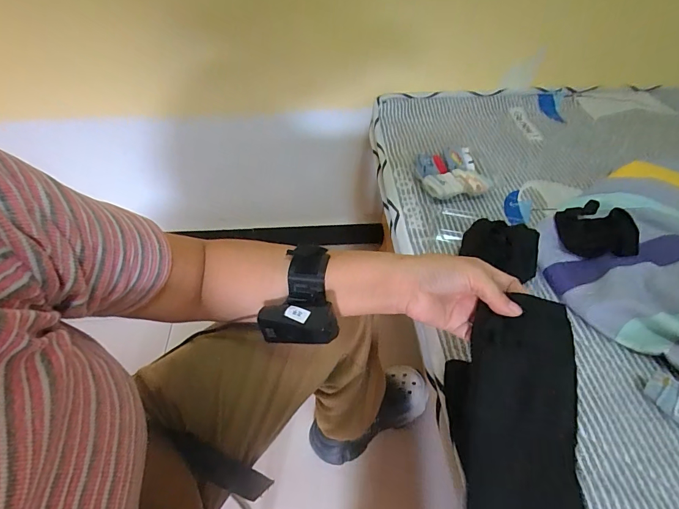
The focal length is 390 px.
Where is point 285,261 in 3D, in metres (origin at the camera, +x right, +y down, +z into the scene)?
(-0.051, 0.007, 0.362)

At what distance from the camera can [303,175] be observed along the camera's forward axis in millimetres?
974

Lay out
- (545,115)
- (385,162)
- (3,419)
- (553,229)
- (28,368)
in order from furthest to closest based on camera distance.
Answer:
(545,115) → (385,162) → (553,229) → (28,368) → (3,419)

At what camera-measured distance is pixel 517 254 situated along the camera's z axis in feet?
1.683

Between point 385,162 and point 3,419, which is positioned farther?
point 385,162

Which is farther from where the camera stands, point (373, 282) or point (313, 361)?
point (313, 361)

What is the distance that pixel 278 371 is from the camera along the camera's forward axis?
1.405 feet

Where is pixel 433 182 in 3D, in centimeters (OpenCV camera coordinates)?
(15.4, -11.8, 63.1)

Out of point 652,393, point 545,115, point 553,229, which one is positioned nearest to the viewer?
point 652,393

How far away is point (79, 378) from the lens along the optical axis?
237 millimetres

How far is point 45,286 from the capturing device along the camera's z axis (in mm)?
230

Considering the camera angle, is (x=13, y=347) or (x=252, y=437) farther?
(x=252, y=437)

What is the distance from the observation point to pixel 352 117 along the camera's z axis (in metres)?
0.877

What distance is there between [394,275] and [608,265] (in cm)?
35.5

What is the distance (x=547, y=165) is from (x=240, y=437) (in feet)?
2.328

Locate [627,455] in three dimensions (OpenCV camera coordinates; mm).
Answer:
(284, 198, 380)

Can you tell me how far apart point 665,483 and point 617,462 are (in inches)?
1.61

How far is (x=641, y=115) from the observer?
865 millimetres

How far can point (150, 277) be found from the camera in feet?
1.012

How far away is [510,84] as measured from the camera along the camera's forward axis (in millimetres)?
873

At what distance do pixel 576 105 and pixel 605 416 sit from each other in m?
0.708

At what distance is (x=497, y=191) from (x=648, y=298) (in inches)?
10.14

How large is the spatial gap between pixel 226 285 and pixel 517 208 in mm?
489
